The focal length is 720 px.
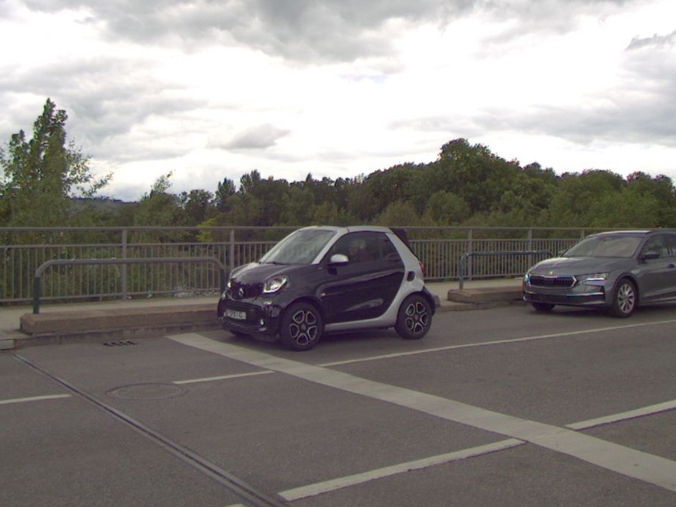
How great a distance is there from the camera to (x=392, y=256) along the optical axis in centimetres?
996

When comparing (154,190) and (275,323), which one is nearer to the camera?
(275,323)

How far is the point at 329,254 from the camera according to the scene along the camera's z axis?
916 centimetres

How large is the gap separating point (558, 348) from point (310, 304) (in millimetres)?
3037

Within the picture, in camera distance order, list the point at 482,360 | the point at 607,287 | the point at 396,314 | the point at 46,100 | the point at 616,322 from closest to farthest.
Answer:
the point at 482,360, the point at 396,314, the point at 616,322, the point at 607,287, the point at 46,100

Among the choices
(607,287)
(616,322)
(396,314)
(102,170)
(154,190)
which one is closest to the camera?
(396,314)

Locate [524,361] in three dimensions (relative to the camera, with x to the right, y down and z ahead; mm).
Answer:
(1999, 1122, 8168)

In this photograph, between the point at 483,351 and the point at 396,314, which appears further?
the point at 396,314

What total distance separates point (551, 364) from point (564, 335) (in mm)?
2221

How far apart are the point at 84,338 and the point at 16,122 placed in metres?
13.9

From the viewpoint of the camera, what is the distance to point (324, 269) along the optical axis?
926 cm

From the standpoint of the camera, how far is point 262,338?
9.42m

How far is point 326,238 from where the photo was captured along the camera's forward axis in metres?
9.44

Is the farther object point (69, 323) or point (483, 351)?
point (69, 323)

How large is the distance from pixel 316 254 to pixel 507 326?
11.3 ft

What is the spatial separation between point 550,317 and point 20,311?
320 inches

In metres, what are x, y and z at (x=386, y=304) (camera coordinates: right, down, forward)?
(0.63, 0.65, 9.86)

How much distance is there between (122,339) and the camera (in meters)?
9.39

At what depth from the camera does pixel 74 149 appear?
16.0 meters

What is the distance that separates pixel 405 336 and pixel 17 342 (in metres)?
5.09

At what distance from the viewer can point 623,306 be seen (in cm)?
1297

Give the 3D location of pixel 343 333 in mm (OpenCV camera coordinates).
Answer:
(54, 1060, 10097)

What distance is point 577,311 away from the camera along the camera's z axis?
42.9 ft
